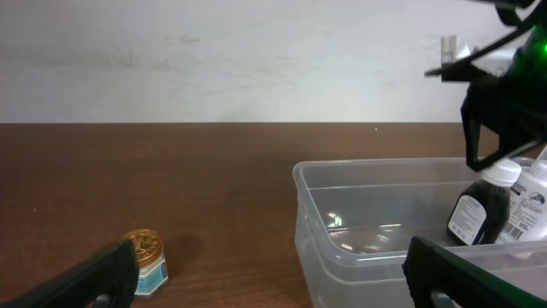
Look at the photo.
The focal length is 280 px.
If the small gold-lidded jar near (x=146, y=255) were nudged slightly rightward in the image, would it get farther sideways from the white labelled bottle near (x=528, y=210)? no
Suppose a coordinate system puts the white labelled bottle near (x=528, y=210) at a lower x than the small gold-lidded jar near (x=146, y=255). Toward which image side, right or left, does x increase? left
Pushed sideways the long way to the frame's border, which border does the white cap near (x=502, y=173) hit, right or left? left
